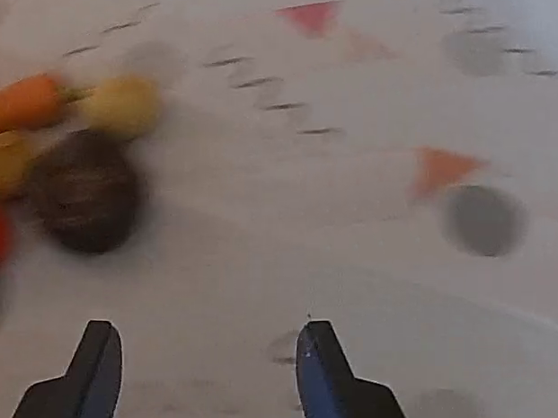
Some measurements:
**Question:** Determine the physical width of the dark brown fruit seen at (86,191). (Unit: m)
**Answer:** About 0.037 meters.

